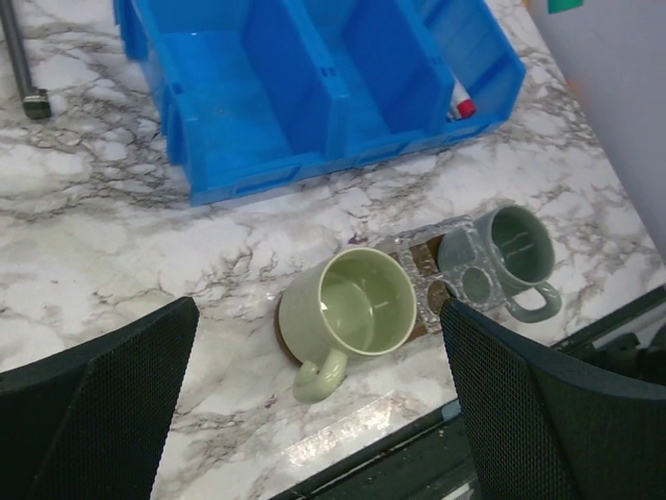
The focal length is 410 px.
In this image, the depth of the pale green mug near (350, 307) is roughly 0.414m.
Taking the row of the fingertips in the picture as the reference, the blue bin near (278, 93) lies above it.
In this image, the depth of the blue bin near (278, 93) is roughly 0.471m.
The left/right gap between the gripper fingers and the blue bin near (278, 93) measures 0.060m left.
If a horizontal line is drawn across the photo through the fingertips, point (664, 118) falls above it.
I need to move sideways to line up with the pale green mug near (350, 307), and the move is 0.021m right.
